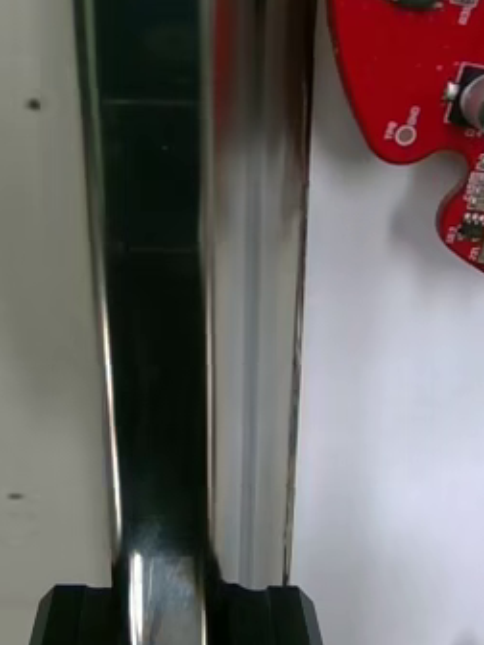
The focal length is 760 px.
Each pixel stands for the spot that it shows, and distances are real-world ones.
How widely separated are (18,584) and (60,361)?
0.046 m

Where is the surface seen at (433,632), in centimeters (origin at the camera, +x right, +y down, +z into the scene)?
(3.3, 5.3, 14.0)

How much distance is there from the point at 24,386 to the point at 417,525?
6.7 centimetres

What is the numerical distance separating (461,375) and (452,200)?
0.029 meters

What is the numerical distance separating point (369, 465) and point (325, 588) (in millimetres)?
27

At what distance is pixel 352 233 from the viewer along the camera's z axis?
0.103 metres

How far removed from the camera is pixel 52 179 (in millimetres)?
97

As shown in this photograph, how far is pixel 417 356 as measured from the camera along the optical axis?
112 millimetres

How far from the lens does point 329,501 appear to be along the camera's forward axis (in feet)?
0.412

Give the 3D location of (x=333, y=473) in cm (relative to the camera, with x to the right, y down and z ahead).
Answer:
(1.4, 2.3, 12.3)

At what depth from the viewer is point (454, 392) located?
0.116 meters

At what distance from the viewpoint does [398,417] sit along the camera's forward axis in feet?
0.385

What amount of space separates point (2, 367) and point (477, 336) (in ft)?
0.226

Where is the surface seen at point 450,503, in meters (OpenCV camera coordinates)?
(0.033, 0.028, 0.126)

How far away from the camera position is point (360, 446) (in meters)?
0.120

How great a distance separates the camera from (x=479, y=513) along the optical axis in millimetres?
128

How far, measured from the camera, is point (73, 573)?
13.1 cm
